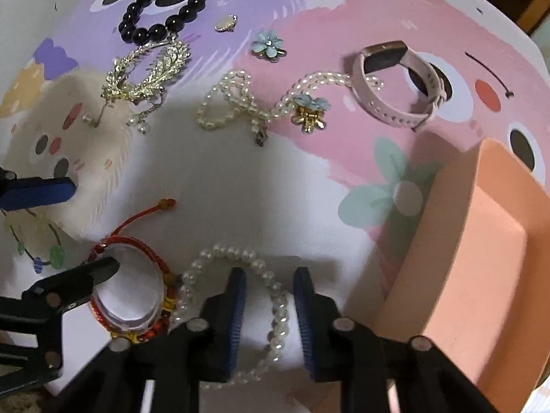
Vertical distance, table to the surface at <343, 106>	0.000 meters
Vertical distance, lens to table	0.136 meters
